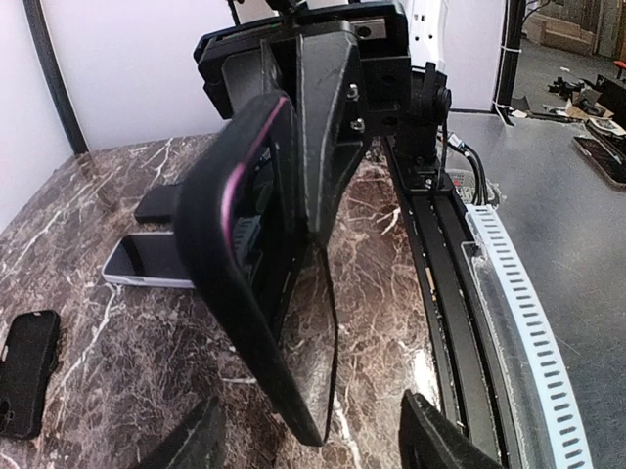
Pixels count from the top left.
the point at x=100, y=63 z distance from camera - 59 centimeters
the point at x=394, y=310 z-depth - 30 centimeters
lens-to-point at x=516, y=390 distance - 22 centimeters
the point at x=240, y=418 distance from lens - 23 centimeters
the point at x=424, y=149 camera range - 45 centimeters
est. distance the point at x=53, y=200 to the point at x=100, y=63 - 33 centimeters
